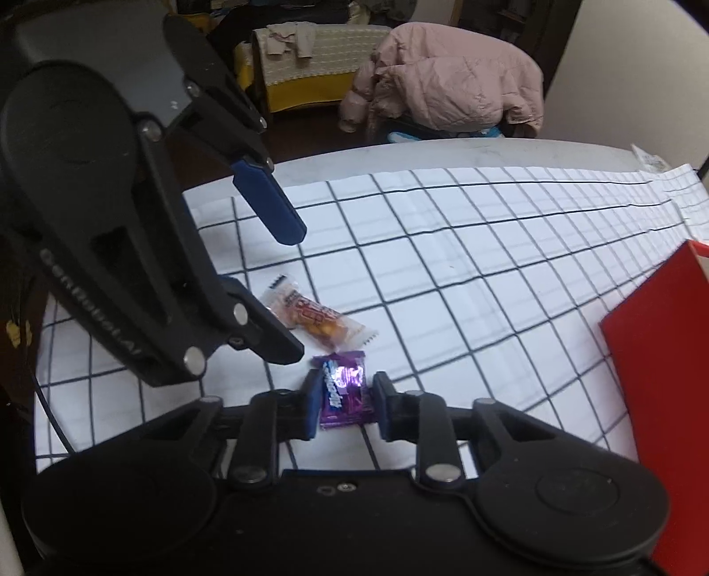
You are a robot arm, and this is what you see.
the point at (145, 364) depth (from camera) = 7.4 cm
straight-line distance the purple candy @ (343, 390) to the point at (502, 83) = 100.6 cm
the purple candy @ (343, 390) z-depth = 14.3 cm
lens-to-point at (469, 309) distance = 20.9 cm
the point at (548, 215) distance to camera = 27.8 cm
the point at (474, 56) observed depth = 70.7 cm
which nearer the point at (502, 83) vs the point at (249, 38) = The point at (502, 83)
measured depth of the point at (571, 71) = 73.8 cm
